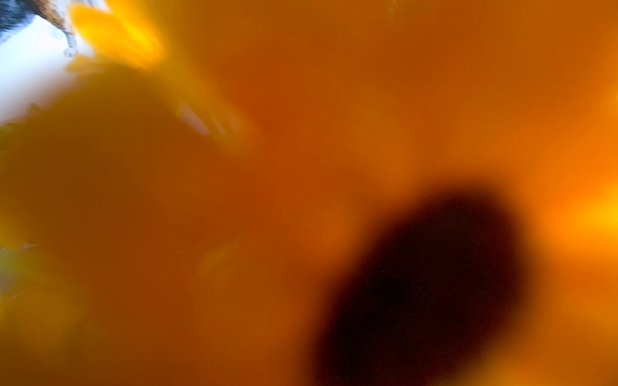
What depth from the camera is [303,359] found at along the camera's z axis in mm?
51

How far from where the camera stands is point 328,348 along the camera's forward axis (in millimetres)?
46

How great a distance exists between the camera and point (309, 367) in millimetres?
52

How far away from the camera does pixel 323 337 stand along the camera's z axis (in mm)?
37

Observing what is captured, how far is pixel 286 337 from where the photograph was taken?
33 mm

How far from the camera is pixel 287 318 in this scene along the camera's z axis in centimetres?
3.1

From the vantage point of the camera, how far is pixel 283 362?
5.0 centimetres
